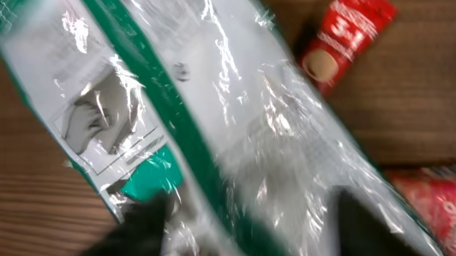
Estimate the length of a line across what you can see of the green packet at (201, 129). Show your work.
True size: about 12.9 cm
Opposite edges: (104, 200), (293, 63)
Size in pixels = sqrt((293 - 104)^2 + (200 - 63)^2) = 233 px
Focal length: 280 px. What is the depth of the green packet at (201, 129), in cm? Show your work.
Depth = focal length * true size / size in pixels = 280 * 12.9 / 233 = 15.5 cm
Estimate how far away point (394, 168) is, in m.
0.173
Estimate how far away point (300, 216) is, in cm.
14.3
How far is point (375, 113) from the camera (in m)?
0.171
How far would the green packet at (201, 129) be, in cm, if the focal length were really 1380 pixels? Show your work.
Depth = focal length * true size / size in pixels = 1380 * 12.9 / 233 = 76.4 cm
